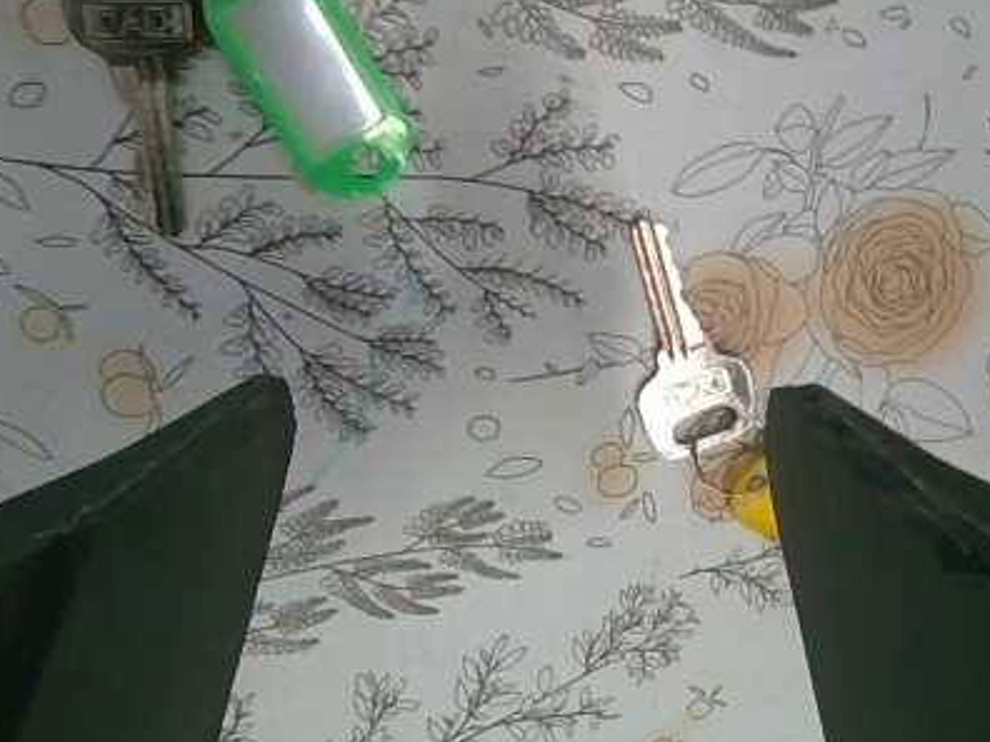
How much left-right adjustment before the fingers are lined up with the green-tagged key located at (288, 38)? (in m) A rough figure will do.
left by 0.04 m
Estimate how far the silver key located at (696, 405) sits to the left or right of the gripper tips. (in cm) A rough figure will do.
right by 4 cm
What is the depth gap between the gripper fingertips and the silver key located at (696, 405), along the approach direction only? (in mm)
32 mm
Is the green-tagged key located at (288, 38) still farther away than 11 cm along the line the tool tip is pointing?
no
